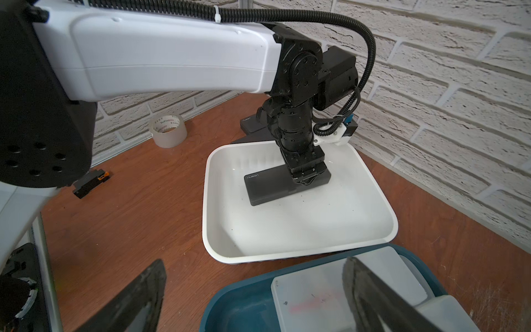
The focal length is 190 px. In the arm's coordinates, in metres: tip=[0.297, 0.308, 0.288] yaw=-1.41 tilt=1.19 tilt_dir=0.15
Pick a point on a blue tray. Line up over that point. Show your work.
Blue tray: at (238, 304)
Spot straight below the gripper: (249, 319)
Offset right in the picture ≈ -0.019 m
Offset up in the picture ≈ 0.017 m
Picture right, in the arm's axes = (cos(yaw), sin(yaw)) = (cos(-1.41), sin(-1.41)) = (0.160, -0.987)
Picture up, in the arm's axes = (-sin(yaw), cos(yaw)) = (0.987, 0.160)
Move = offset right × picture right + offset up × picture up = -0.019 × (0.160, -0.987) + 0.017 × (0.987, 0.160) = (0.014, 0.021) m
Target = tip + move = (0.297, 0.308) + (0.014, 0.021) = (0.311, 0.329) m
Distance to move = √(0.014² + 0.021²) = 0.025 m
Lined up before the move (within 0.02 m)? 0.025 ≥ 0.02, so no
